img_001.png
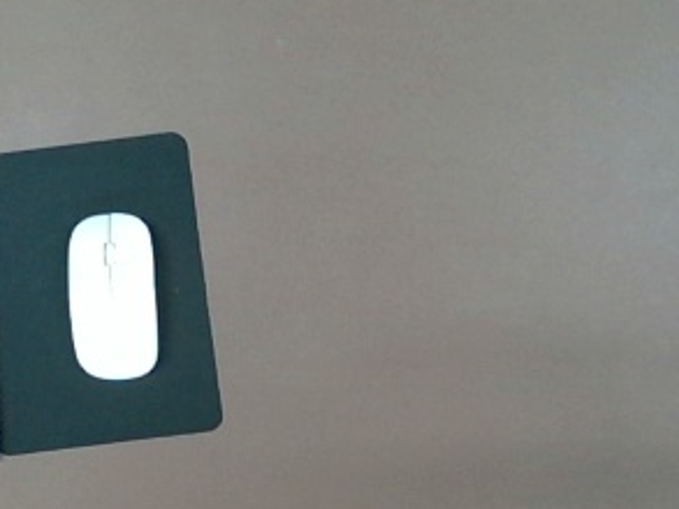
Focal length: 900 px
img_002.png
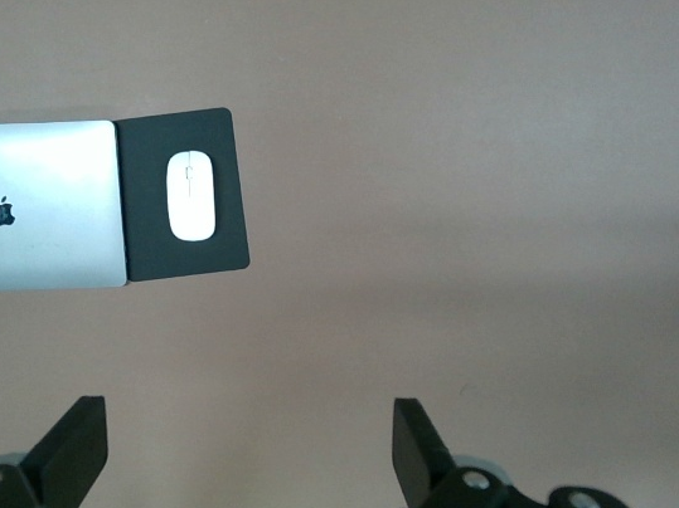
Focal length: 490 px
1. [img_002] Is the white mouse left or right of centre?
Left.
